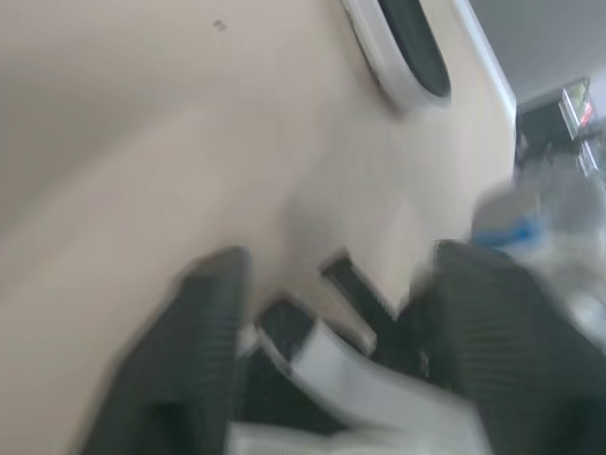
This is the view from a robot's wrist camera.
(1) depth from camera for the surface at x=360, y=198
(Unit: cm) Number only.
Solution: 28
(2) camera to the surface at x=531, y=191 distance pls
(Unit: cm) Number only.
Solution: 21
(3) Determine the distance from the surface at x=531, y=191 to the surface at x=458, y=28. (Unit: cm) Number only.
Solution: 48
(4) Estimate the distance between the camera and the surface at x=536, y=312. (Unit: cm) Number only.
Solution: 7
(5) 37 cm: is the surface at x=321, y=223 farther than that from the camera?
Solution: Nope
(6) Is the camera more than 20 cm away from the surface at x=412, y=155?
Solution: Yep
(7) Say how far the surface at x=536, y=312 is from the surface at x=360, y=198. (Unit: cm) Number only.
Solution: 22
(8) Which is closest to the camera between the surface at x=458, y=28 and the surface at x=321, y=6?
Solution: surface at x=321, y=6
